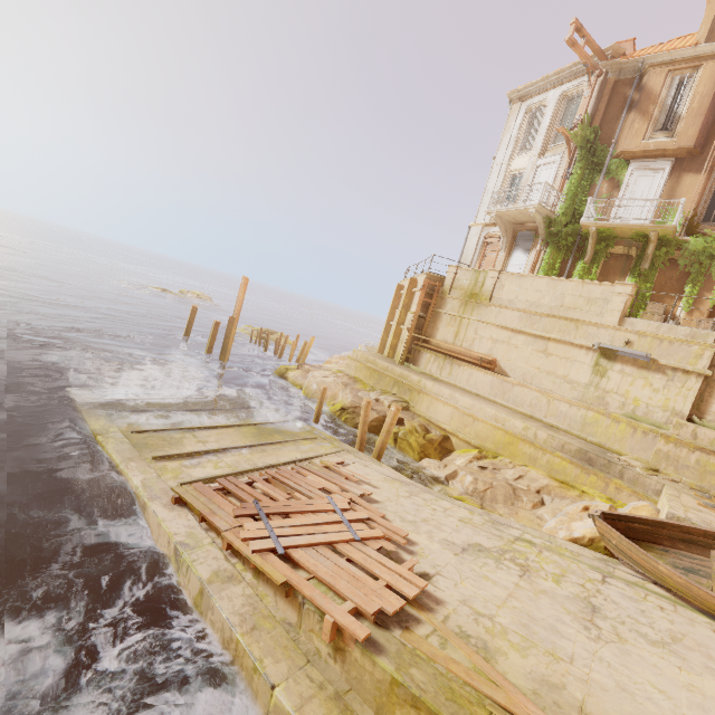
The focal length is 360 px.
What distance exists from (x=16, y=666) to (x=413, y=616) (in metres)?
5.38

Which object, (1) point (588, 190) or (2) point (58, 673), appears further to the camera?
(1) point (588, 190)

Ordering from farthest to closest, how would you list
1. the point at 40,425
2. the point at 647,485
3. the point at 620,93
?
the point at 620,93 > the point at 40,425 > the point at 647,485

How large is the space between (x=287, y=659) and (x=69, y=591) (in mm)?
4128

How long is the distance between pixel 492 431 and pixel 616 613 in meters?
7.67

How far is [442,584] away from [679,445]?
9133 millimetres

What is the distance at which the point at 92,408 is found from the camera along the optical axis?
1116cm

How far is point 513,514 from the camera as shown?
10273 millimetres

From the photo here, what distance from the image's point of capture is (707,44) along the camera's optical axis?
15.6m

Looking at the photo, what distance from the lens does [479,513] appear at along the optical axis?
30.1 ft

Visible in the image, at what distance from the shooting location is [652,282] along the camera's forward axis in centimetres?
1634

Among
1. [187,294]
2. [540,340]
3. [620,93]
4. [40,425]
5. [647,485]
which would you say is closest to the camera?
[647,485]

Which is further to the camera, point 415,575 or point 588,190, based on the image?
point 588,190

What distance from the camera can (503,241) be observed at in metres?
21.5

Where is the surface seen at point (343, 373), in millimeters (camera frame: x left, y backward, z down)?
(740, -18953, 859)

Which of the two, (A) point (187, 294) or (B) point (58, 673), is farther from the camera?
(A) point (187, 294)

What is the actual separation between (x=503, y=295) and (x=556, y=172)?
9.22 meters

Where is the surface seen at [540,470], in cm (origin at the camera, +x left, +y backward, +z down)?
(-589, -1152, 366)

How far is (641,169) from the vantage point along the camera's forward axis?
55.9 feet

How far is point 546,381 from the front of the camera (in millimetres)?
14094

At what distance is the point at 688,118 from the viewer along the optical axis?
1582 cm

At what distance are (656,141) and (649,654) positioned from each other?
2058cm

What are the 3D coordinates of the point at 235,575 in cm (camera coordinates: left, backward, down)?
(199, -583, 356)
